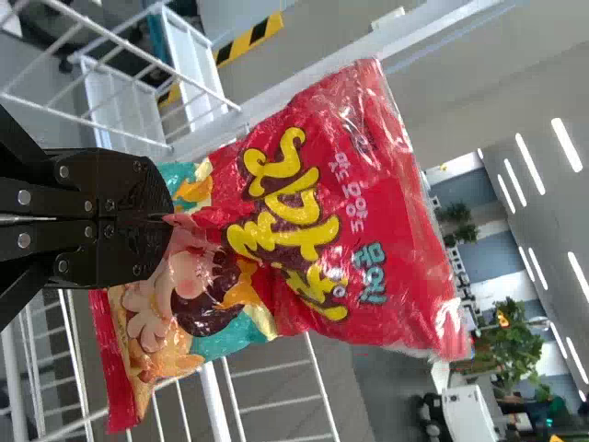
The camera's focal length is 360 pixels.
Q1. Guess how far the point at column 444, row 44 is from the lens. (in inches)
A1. Roughly 46.8 in from the viewpoint.

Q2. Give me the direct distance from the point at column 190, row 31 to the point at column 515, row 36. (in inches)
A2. Straight line: 45.5 in.

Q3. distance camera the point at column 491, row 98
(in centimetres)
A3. I'd say 121.2 cm.

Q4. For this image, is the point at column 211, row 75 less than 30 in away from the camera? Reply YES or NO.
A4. NO.

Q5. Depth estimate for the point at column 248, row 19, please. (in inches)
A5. It's about 62.5 in away.

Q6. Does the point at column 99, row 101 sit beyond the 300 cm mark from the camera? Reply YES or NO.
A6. NO.

